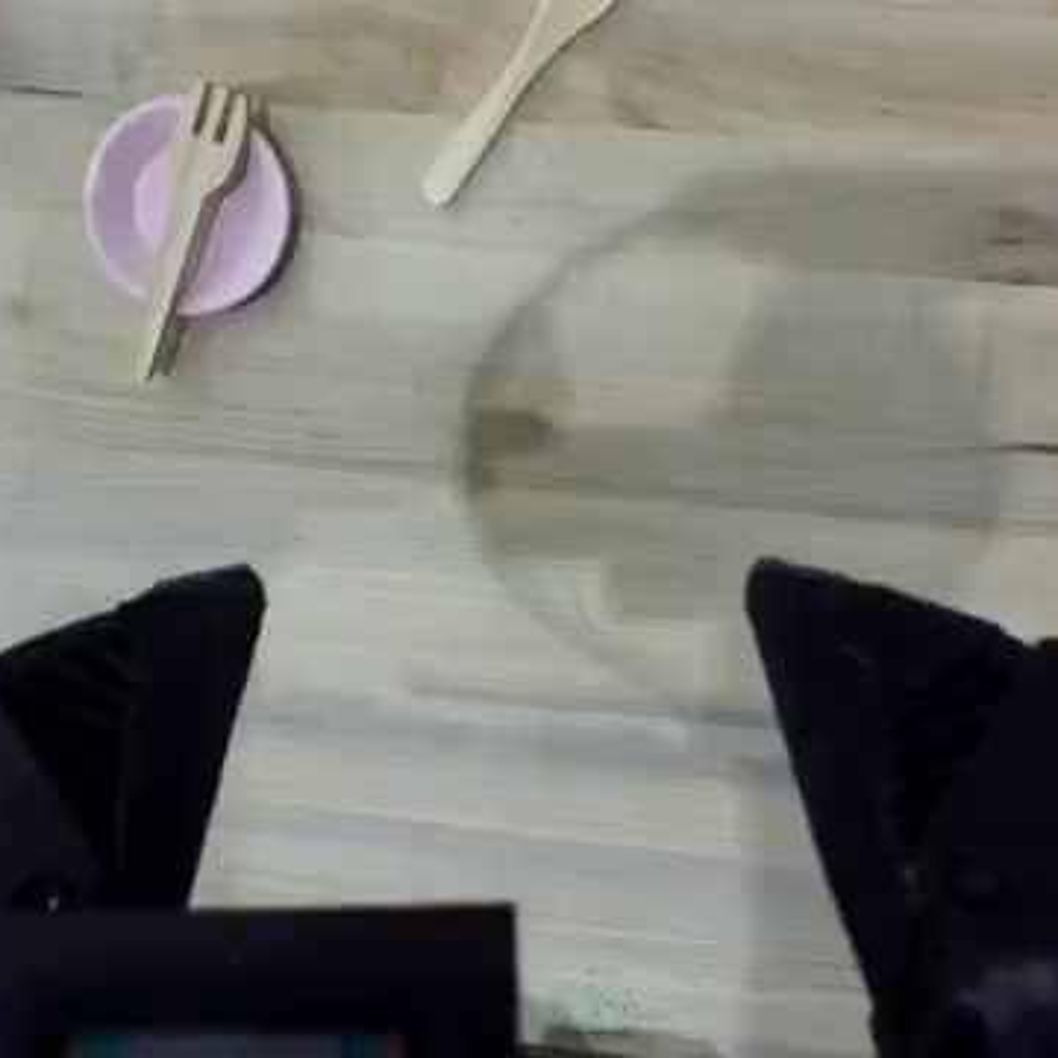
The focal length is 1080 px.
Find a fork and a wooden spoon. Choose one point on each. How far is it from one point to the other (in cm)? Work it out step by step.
Fork: at (218, 116), depth ≈ 38.9 cm
Wooden spoon: at (465, 145), depth ≈ 39.4 cm
Gap in the image plane ≈ 9.0 cm
Depth gap = 39.4 - 38.9 = 0.5 cm
Straight-line distance = √(gap in the image plane² + depth gap²) = √(9.0² + 0.5²) = 9.0 cm
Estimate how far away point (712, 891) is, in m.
0.445
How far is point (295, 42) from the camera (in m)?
0.398
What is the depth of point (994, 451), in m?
0.399
